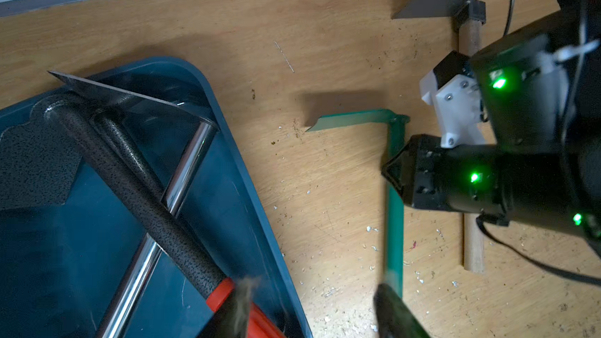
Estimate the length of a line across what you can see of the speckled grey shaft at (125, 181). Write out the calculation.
Physical size: about 22.7 cm
Edges: (52, 99), (217, 285)
Size in pixels = sqrt((217 - 52)^2 + (285 - 99)^2) = 249 px
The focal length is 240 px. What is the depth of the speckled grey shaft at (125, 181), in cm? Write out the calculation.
Depth = focal length * physical size / size in pixels = 240 * 22.7 / 249 = 21.9 cm
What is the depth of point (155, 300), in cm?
27.3
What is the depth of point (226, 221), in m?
0.290
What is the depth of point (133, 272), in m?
0.213
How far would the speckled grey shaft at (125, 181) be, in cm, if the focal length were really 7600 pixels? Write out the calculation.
Depth = focal length * physical size / size in pixels = 7600 * 22.7 / 249 = 692.9 cm
